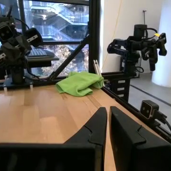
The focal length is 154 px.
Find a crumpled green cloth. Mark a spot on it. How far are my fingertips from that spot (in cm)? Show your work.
Where the fingertips would meet: at (108, 114), depth ≈ 11.0 cm
Crumpled green cloth: at (78, 81), depth ≈ 73.0 cm
Forward = object depth − fingertip depth = 73.0 − 11.0 = 62.0 cm
Right of the fingertips ≈ -8.4 cm
Down from the fingertips ≈ -4.4 cm
Distance = √(forward² + right² + down²) = √(62.0² + (-8.4)² + (-4.4)²) = 62.7 cm
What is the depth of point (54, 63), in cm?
121.3
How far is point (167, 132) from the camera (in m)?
0.421
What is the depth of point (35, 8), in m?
2.825
